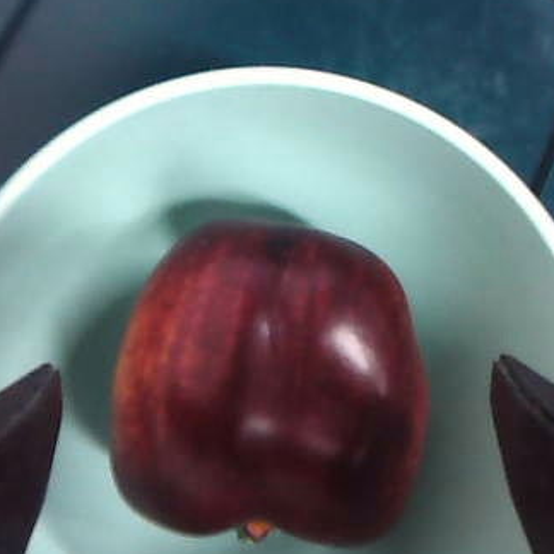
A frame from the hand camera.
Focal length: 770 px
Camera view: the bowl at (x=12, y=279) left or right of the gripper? left
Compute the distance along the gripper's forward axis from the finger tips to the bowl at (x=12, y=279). 0.038 meters
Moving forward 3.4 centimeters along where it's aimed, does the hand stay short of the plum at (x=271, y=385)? no
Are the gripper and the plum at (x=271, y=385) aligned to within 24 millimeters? yes
